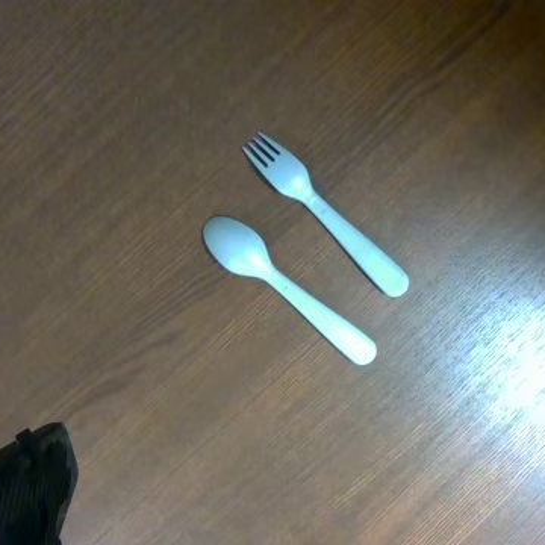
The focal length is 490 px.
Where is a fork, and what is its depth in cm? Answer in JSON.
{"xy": [323, 212], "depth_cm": 36.3}
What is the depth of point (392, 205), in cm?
37.2
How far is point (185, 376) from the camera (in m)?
0.367
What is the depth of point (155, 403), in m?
0.366
